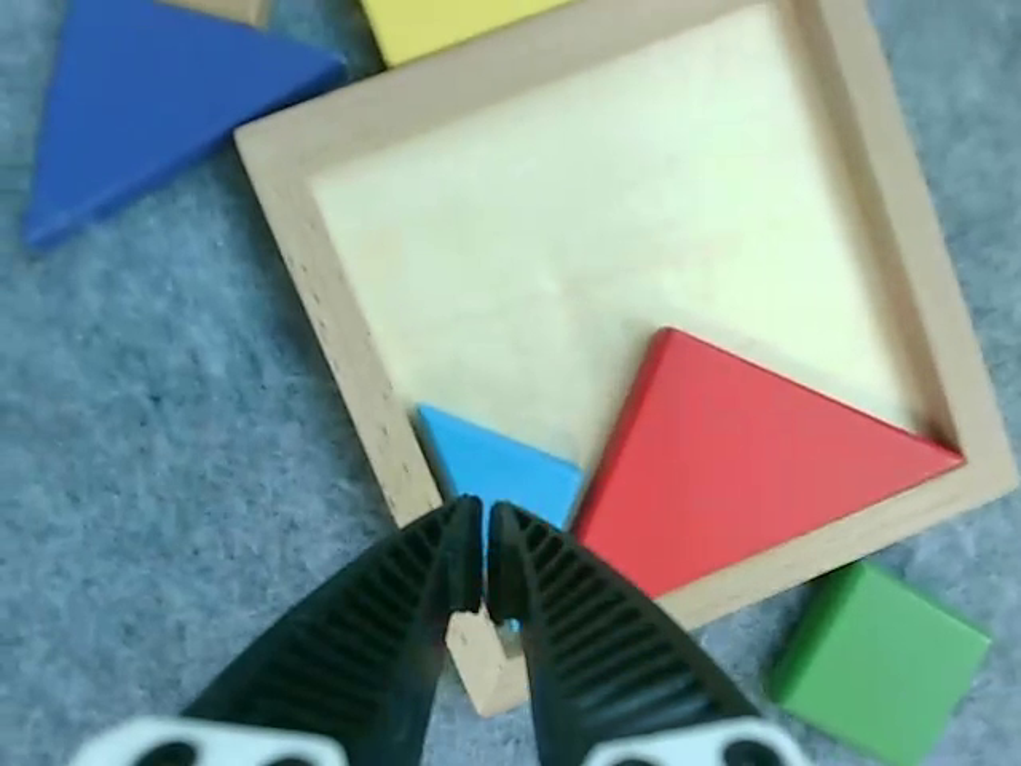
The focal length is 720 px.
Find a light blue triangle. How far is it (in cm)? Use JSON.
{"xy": [498, 463], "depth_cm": 14.0}
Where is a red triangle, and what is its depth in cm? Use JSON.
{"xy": [734, 455], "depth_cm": 14.2}
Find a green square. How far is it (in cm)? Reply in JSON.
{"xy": [878, 658], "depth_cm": 14.9}
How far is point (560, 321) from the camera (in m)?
0.145
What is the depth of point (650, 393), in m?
0.140
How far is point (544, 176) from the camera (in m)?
0.142
